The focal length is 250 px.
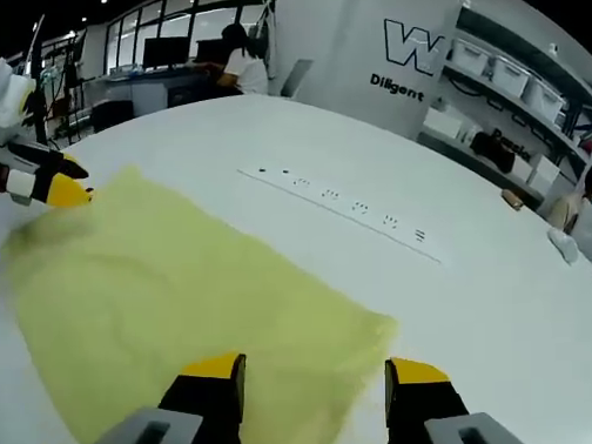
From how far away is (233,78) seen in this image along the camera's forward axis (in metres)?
1.58

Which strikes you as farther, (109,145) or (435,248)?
(109,145)

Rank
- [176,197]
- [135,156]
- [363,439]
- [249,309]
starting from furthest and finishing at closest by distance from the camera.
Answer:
[135,156] > [176,197] > [249,309] > [363,439]

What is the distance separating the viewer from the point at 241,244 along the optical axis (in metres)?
0.21

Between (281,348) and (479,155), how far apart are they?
1.95 meters

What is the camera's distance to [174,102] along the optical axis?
1.71 metres

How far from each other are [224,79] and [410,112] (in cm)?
167.6

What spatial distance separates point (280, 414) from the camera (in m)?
0.11

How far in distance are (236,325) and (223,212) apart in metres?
0.14

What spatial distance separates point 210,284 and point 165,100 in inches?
80.37

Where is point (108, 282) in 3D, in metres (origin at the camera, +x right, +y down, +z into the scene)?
(-0.150, 0.044, 0.152)

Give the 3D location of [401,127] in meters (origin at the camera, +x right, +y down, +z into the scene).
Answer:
(1.008, -0.946, 2.151)

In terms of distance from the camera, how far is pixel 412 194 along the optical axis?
0.38 meters

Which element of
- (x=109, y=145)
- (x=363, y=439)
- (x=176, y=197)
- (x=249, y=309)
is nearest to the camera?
(x=363, y=439)

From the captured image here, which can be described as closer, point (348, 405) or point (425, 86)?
point (348, 405)

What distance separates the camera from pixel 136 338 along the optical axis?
0.12 m

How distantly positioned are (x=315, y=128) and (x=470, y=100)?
212.5cm

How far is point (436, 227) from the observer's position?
31.2cm

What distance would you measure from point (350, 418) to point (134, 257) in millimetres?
204

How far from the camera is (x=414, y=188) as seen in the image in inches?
15.82

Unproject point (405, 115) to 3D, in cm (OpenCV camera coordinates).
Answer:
(104.0, -105.3, 208.1)

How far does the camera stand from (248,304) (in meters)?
0.17

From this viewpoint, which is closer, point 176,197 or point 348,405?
point 348,405
